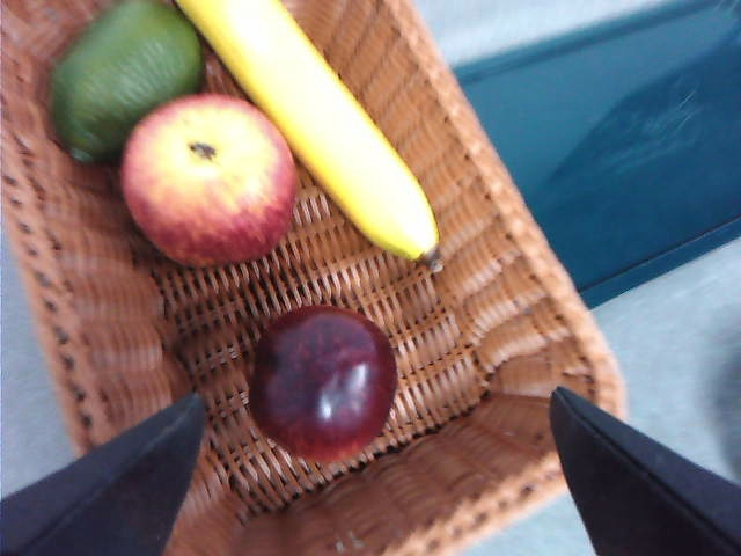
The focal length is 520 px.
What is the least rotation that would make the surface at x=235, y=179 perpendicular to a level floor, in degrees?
74 deg.

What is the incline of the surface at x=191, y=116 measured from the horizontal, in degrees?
16 deg.

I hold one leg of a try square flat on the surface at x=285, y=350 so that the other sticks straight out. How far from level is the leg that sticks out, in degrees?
57 deg.

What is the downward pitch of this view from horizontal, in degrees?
72 deg.

